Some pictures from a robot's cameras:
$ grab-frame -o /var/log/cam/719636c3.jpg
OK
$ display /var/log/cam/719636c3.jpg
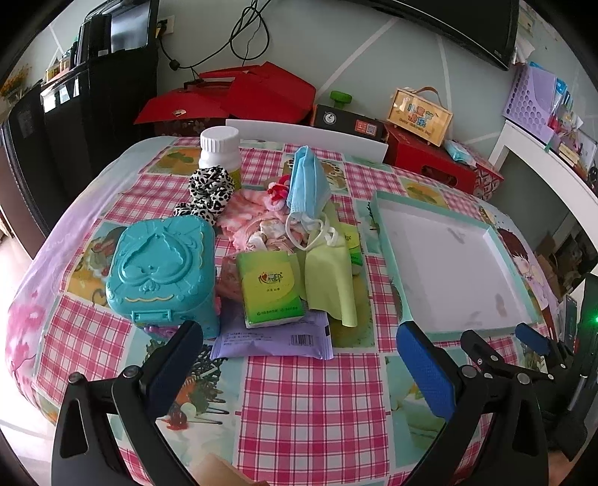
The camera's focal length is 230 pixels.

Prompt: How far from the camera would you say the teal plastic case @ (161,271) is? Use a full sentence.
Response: From where the picture was taken, the teal plastic case @ (161,271) is about 12.5 centimetres away.

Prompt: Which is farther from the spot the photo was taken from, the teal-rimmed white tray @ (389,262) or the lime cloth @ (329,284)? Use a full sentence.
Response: Between the teal-rimmed white tray @ (389,262) and the lime cloth @ (329,284), the object deeper in the scene is the teal-rimmed white tray.

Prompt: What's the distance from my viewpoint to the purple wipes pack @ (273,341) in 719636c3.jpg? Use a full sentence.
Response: From the lens, the purple wipes pack @ (273,341) in 719636c3.jpg is about 17.5 centimetres away.

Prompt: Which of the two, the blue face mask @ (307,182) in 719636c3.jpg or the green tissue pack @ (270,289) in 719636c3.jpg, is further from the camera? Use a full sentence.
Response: Out of the blue face mask @ (307,182) in 719636c3.jpg and the green tissue pack @ (270,289) in 719636c3.jpg, the one further from the camera is the blue face mask.

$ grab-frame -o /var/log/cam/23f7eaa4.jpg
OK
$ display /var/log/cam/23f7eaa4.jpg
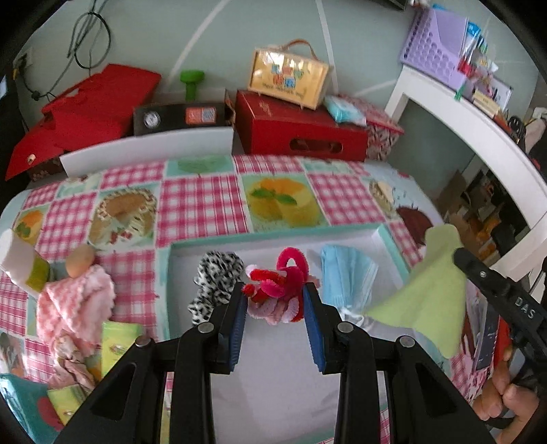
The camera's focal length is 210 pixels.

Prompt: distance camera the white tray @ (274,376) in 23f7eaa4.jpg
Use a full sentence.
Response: The estimated depth of the white tray @ (274,376) in 23f7eaa4.jpg from the camera is 17.4 centimetres.

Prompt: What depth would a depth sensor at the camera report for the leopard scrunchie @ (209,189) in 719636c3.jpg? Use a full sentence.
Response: The distance between the lens and the leopard scrunchie @ (209,189) in 719636c3.jpg is 24.9 centimetres.

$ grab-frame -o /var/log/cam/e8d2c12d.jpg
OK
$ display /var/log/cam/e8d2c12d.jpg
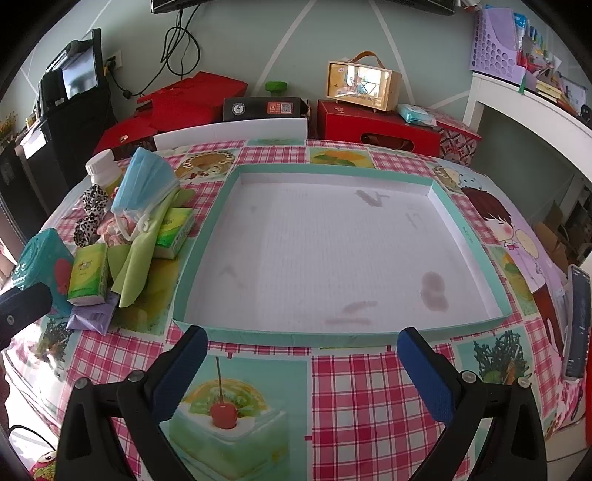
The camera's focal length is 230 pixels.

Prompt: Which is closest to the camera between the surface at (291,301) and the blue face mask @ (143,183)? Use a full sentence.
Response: Of the surface at (291,301) and the blue face mask @ (143,183), the lower depth value goes to the surface at (291,301).

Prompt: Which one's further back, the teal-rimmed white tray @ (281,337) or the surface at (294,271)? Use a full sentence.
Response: Checking the teal-rimmed white tray @ (281,337) against the surface at (294,271), the farther from the camera turns out to be the surface at (294,271).

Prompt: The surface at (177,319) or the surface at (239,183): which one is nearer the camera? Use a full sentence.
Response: Looking at the surface at (177,319) and the surface at (239,183), the camera sits closer to the surface at (177,319).

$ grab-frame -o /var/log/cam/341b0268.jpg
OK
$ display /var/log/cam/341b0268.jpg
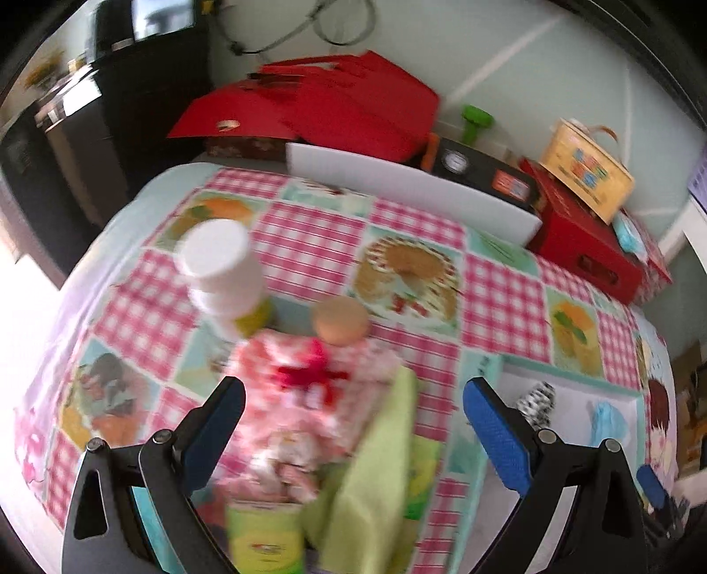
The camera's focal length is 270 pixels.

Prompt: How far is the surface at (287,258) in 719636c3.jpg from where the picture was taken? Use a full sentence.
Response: The picture puts the surface at (287,258) in 719636c3.jpg at a depth of 20.9 centimetres.

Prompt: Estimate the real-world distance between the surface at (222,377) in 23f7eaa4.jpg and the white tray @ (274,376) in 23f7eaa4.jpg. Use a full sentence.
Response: The surface at (222,377) in 23f7eaa4.jpg and the white tray @ (274,376) in 23f7eaa4.jpg sit about 5.1 centimetres from each other.

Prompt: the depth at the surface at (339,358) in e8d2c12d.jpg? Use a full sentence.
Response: Along the camera's viewing axis, the surface at (339,358) in e8d2c12d.jpg is 14.8 centimetres out.

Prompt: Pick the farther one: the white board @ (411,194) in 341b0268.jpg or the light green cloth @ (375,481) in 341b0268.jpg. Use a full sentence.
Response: For the white board @ (411,194) in 341b0268.jpg versus the light green cloth @ (375,481) in 341b0268.jpg, the deeper object is the white board.

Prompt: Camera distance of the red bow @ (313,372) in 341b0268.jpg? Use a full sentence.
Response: The distance from the camera to the red bow @ (313,372) in 341b0268.jpg is 16.7 centimetres.

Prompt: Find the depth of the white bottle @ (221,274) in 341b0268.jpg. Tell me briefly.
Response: The depth of the white bottle @ (221,274) in 341b0268.jpg is 14.5 centimetres.

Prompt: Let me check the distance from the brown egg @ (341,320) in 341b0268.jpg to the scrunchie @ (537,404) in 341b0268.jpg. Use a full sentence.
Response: The distance from the brown egg @ (341,320) in 341b0268.jpg to the scrunchie @ (537,404) in 341b0268.jpg is 18.5 centimetres.

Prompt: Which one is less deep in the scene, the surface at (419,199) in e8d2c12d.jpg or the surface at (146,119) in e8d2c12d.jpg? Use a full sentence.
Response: Of the two, the surface at (419,199) in e8d2c12d.jpg and the surface at (146,119) in e8d2c12d.jpg, the one nearest the camera is the surface at (419,199) in e8d2c12d.jpg.

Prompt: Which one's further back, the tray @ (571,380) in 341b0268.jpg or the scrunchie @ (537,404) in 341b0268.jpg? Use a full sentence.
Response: Checking the tray @ (571,380) in 341b0268.jpg against the scrunchie @ (537,404) in 341b0268.jpg, the farther from the camera turns out to be the tray.

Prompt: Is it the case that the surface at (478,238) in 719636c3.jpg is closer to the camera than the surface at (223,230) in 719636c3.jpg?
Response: no

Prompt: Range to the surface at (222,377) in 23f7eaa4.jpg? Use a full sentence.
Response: The surface at (222,377) in 23f7eaa4.jpg lies at roughly 16.4 centimetres from the camera.

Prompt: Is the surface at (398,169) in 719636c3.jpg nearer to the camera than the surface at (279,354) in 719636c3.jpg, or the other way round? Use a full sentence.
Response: The surface at (279,354) in 719636c3.jpg and the surface at (398,169) in 719636c3.jpg differ in depth, and the closer of them is the surface at (279,354) in 719636c3.jpg.

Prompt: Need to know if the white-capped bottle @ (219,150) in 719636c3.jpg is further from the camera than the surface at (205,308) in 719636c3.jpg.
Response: yes

